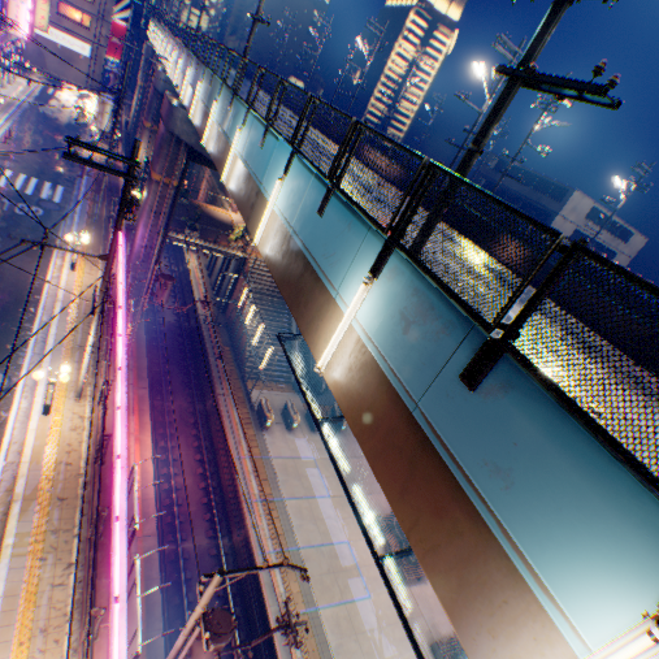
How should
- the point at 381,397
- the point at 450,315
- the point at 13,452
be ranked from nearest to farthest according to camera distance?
the point at 450,315, the point at 381,397, the point at 13,452

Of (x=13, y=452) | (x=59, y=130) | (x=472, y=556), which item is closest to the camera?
(x=472, y=556)

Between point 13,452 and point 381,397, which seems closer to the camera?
point 381,397

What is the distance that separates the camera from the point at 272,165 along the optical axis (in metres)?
11.1

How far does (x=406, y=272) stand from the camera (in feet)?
19.3

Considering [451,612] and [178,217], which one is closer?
[451,612]

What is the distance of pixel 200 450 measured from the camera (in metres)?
25.8

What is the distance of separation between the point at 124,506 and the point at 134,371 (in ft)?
51.4

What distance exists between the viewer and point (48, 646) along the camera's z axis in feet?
32.2

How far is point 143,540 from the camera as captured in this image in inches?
737

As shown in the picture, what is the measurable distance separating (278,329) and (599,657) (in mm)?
32173

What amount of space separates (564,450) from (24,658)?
12656 millimetres

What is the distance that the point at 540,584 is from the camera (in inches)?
143

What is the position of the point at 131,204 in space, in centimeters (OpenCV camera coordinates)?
(-554, -349, 1193)

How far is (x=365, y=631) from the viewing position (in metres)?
19.6

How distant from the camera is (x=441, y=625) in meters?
21.5

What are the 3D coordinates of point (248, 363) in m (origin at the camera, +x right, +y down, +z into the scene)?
(-6.18, 2.66, 32.17)

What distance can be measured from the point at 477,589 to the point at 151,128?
41502mm

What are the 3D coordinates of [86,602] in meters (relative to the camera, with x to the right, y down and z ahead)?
(-5.85, 6.60, 9.93)

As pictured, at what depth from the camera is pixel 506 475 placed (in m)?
4.06

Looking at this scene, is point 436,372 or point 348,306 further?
point 348,306

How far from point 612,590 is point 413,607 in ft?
74.5

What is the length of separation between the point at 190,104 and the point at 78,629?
78.2 feet
